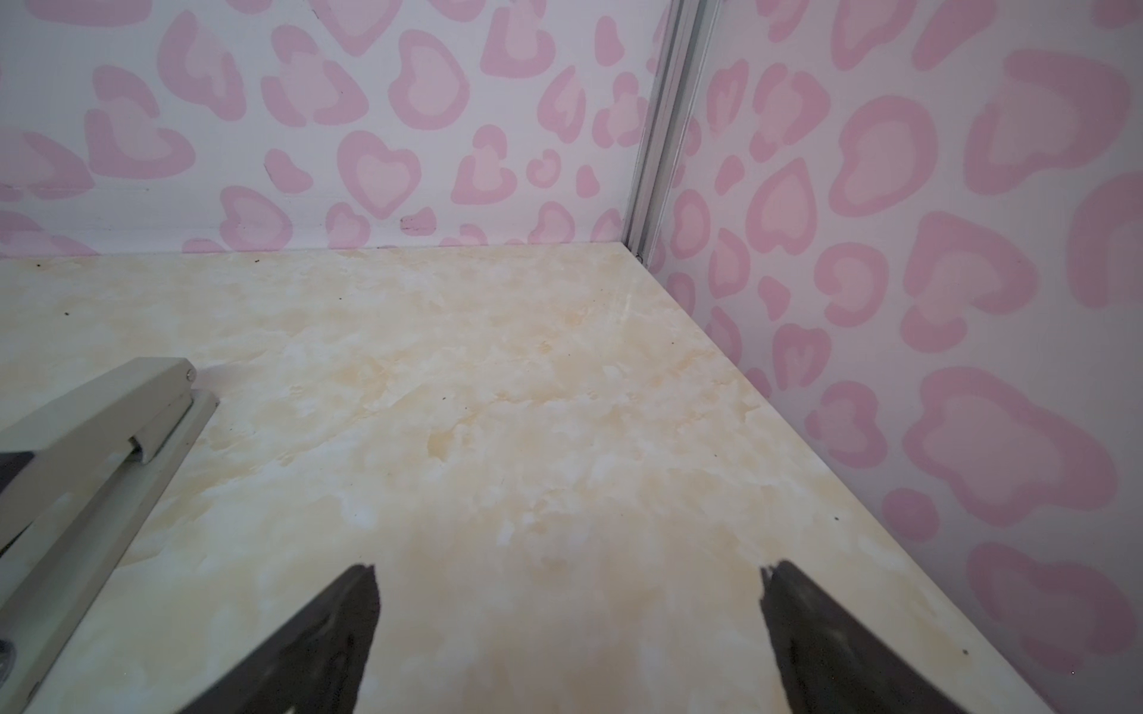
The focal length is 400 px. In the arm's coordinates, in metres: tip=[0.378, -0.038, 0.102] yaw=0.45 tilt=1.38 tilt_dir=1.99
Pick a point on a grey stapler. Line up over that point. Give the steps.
Grey stapler: at (93, 445)
Spot straight below the gripper: (536, 709)
Offset right in the image: about -0.189 m
Offset up in the image: about 0.069 m
Image right, in the arm's axes = (cos(yaw), sin(yaw)) = (cos(0.45), sin(0.45)) = (0.900, 0.435)
Image up, in the arm's axes = (-sin(yaw), cos(yaw)) = (-0.435, 0.900)
Move = offset right * image right + offset up * image up = -0.189 * (0.900, 0.435) + 0.069 * (-0.435, 0.900) = (-0.200, -0.020) m
Goal = tip + move = (0.378, -0.038) + (-0.200, -0.020) = (0.178, -0.058) m
Length of the move = sqrt((-0.200)^2 + (-0.020)^2) = 0.201 m
Already lined up (within 0.02 m)? 0.201 >= 0.02, so no
